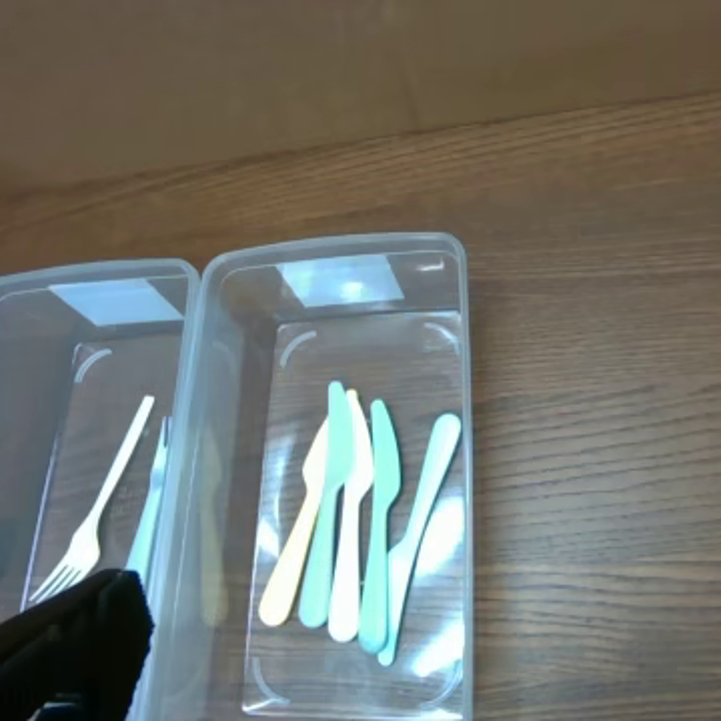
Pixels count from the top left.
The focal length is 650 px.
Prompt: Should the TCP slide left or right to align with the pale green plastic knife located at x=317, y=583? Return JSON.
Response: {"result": "left"}

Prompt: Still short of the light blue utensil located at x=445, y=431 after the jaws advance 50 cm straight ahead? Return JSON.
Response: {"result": false}

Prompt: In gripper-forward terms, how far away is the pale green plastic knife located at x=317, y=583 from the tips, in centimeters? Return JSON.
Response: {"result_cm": 27.4}

